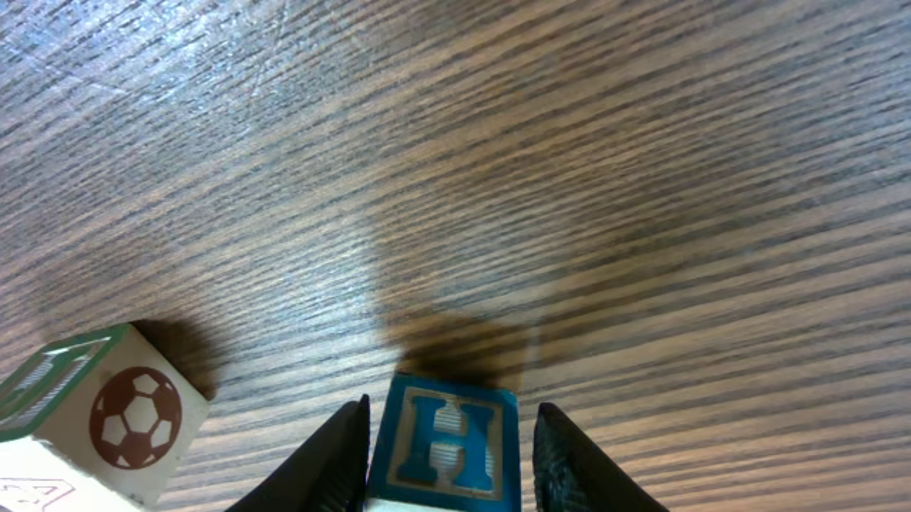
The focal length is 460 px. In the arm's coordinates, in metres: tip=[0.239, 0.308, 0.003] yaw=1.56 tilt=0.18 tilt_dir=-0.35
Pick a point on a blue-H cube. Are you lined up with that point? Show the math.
Blue-H cube: at (444, 467)
Where the gripper would land: (449, 424)
Gap right in the image ≈ 0.000 m
Gap up in the image ≈ 0.003 m
Image right, in the arm's axes = (cos(yaw), sin(yaw)) = (cos(1.56), sin(1.56)) = (0.011, 1.000)
Image up, in the arm's axes = (-sin(yaw), cos(yaw)) = (-1.000, 0.011)
Move = gap right * image right + gap up * image up = 0.000 * (0.011, 1.000) + 0.003 * (-1.000, 0.011) = (-0.003, 0.000) m
Goal = tip + move = (0.239, 0.308) + (-0.003, 0.000) = (0.236, 0.308) m
Distance to move = sqrt((-0.003)^2 + 0.000^2) = 0.003 m
Lined up (within 0.02 m)? 0.003 < 0.02, so yes
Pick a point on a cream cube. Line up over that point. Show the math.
Cream cube: at (103, 411)
Where the gripper would land: (449, 424)
Gap right in the image ≈ -0.071 m
Gap up in the image ≈ 0.002 m
Image right, in the arm's axes = (cos(yaw), sin(yaw)) = (cos(1.56), sin(1.56)) = (0.011, 1.000)
Image up, in the arm's axes = (-sin(yaw), cos(yaw)) = (-1.000, 0.011)
Move = gap right * image right + gap up * image up = -0.071 * (0.011, 1.000) + 0.002 * (-1.000, 0.011) = (-0.003, -0.071) m
Goal = tip + move = (0.239, 0.308) + (-0.003, -0.071) = (0.236, 0.237) m
Distance to move = sqrt((-0.003)^2 + (-0.071)^2) = 0.071 m
Lined up before the move (within 0.02 m)? 0.071 >= 0.02, so no
